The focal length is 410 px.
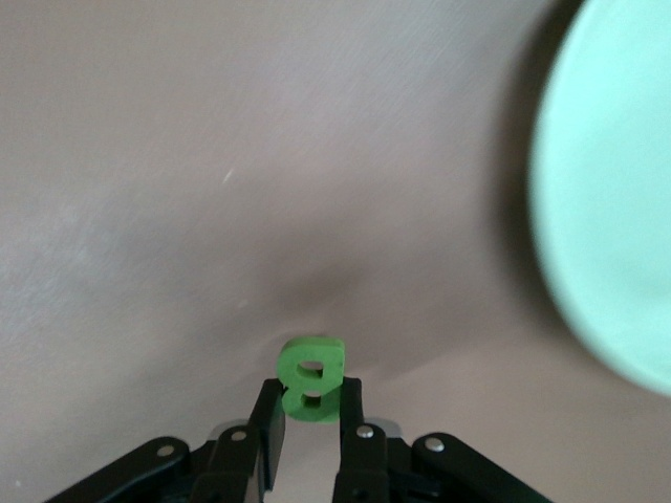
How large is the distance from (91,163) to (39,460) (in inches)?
5.39

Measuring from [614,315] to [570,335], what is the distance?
0.022 m

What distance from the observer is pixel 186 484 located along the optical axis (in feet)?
0.343

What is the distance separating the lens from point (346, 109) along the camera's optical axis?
15.3 centimetres

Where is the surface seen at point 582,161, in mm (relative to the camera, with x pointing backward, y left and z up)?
(-157, -95, 36)

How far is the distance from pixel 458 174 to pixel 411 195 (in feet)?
0.066

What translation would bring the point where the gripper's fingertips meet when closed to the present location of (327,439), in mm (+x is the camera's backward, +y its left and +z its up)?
(-22, -6, -26)

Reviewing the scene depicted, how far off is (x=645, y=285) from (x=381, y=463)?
143 mm

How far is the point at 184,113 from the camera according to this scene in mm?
151

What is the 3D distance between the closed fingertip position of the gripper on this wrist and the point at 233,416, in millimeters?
42

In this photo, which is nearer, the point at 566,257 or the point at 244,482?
the point at 244,482

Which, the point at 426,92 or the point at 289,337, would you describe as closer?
the point at 426,92

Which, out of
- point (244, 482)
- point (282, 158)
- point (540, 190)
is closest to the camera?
point (244, 482)

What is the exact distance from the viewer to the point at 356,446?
110mm

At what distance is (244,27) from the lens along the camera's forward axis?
0.477 feet

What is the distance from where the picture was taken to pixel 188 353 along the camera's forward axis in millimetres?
173

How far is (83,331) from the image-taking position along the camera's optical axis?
0.553 feet

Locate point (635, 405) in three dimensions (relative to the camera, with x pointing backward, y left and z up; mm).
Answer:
(-189, -140, -71)

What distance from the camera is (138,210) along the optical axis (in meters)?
0.158

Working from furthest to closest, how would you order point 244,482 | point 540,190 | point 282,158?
1. point 282,158
2. point 540,190
3. point 244,482

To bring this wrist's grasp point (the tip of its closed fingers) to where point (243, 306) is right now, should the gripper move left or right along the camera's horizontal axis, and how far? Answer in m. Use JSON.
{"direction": "left", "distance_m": 0.028}

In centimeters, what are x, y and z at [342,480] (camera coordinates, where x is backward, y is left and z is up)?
(-8.9, -0.1, -5.0)

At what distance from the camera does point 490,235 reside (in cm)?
16.6

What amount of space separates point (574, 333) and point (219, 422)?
16.2cm

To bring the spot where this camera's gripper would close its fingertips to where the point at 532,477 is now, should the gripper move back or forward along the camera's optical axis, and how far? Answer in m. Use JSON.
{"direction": "forward", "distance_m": 0.032}

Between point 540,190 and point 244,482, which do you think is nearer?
point 244,482

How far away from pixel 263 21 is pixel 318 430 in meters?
0.170
